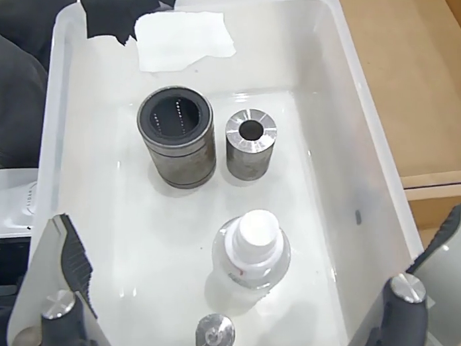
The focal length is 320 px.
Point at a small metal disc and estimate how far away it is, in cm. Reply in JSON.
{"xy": [215, 335], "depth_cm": 18.3}
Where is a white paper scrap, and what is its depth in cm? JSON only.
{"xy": [182, 40], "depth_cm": 24.7}
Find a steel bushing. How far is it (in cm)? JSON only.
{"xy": [251, 142], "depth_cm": 23.2}
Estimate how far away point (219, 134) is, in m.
0.293
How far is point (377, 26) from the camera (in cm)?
34.7
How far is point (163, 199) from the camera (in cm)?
26.8
